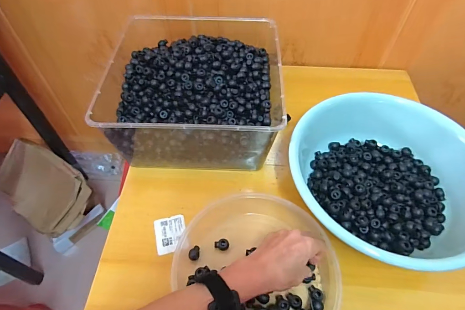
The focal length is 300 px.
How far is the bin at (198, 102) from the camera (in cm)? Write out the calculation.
Edges: (85, 115), (288, 115)
Physical size ≈ 39.9 cm
Size in the image = 288 − 85 = 203 px
Distance = focal length × physical size ÷ size in the image = 300 × 39.9 ÷ 203 = 59.0 cm
